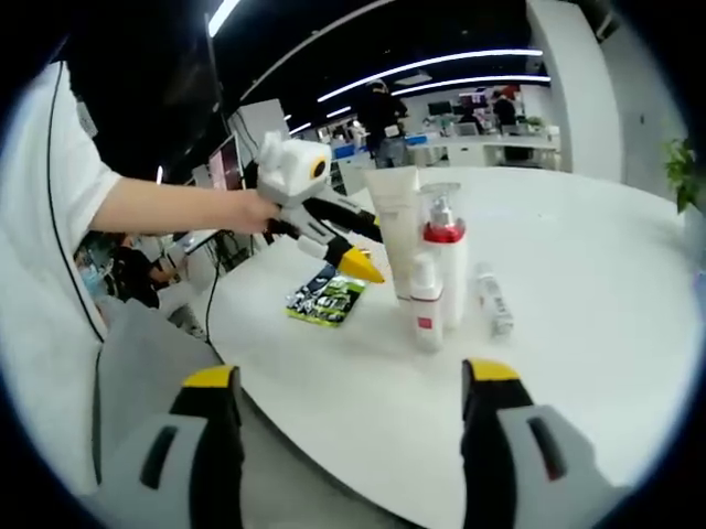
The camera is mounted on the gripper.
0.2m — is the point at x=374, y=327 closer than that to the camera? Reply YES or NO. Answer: NO
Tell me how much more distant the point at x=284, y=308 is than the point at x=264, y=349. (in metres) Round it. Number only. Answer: 0.08
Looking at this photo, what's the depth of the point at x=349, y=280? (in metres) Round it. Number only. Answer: 0.40
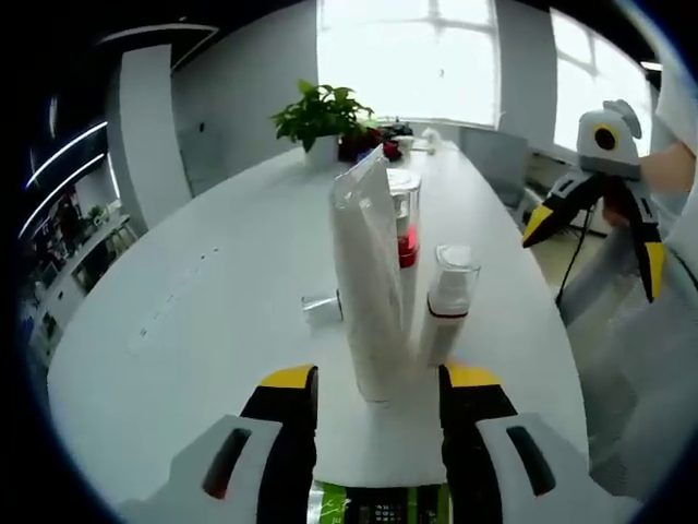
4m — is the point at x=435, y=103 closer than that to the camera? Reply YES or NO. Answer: YES
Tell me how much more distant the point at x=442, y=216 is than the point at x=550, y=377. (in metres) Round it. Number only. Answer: 0.28
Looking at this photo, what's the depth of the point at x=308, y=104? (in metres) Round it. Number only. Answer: 0.68
